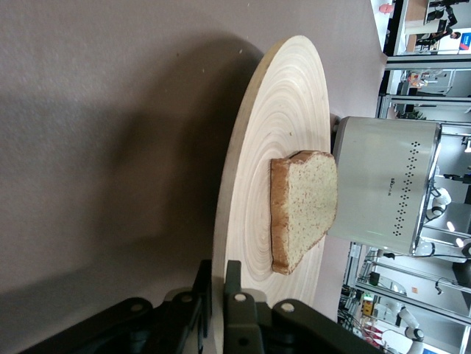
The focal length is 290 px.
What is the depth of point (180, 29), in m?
0.169
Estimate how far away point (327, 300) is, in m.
0.880
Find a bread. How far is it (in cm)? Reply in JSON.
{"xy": [303, 187], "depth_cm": 26.7}
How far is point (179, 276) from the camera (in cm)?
20.9
